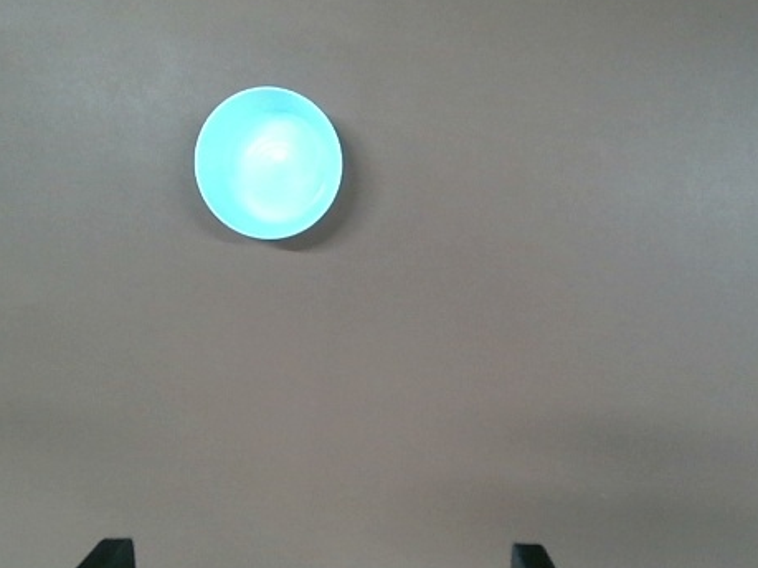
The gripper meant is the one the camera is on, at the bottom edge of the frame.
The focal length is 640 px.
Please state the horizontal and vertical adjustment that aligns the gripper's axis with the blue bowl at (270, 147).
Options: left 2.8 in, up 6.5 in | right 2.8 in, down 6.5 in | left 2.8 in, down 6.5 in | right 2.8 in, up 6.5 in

left 2.8 in, up 6.5 in

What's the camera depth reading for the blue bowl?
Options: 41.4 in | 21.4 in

21.4 in

